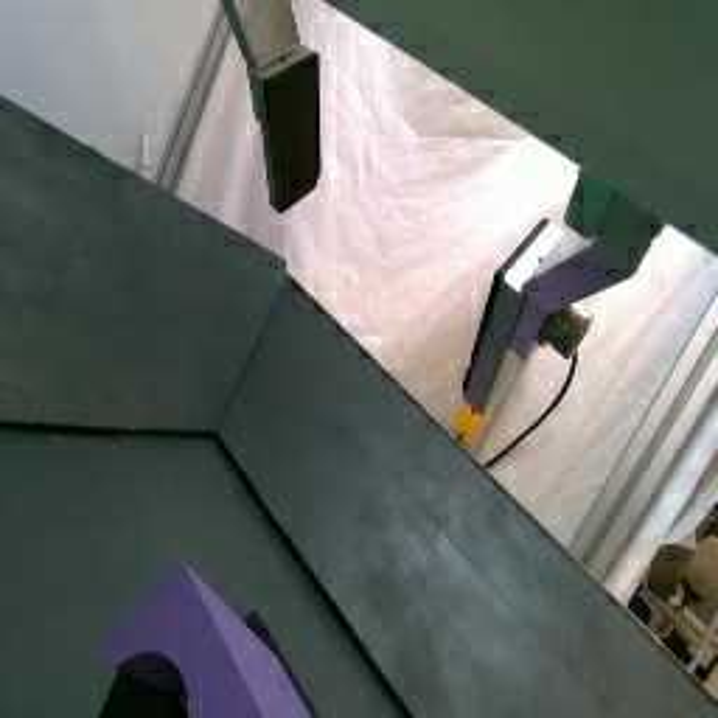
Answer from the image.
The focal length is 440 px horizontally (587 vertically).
Comparing the surface at (663, 366) and the white backdrop located at (424, 197), the smaller distance from the camera belongs to the surface at (663, 366).
The camera's distance to the surface at (643, 329) comes out to 52 cm.
From the look of it, the surface at (416, 270) is 66 cm from the camera.
The vector from the surface at (284, 551) to the white backdrop located at (424, 197) has a length of 44 cm.
The camera sees the surface at (408, 259) at a depth of 67 cm.
Measured from the camera, the surface at (475, 680) is 38 cm away.
The picture puts the surface at (657, 396) at a depth of 49 cm.
